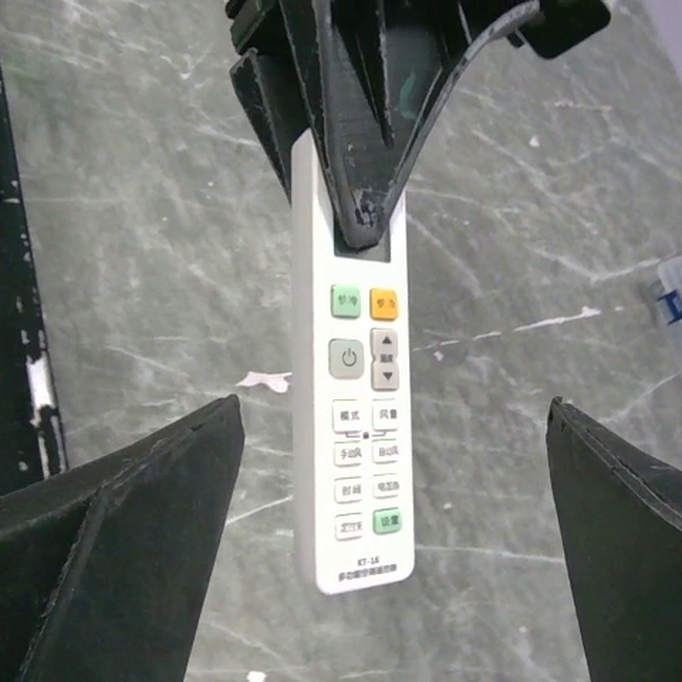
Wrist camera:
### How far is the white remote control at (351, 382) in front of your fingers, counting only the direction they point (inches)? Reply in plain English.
In the gripper's forward direction, the gap from the tips to the white remote control at (351, 382) measures 1.3 inches.

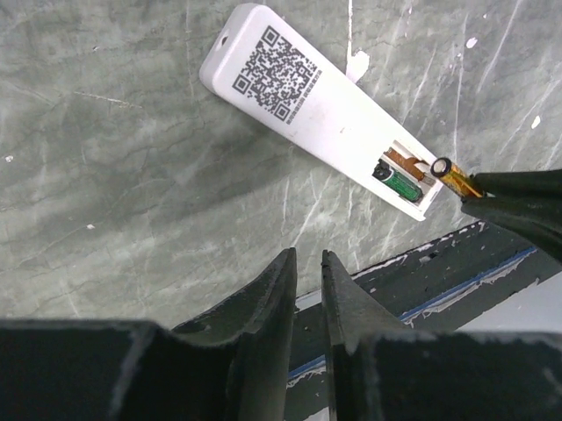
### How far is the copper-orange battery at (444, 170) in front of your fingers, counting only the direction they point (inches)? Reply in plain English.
In the gripper's forward direction, the gap from the tips to the copper-orange battery at (444, 170) measures 1.6 inches.

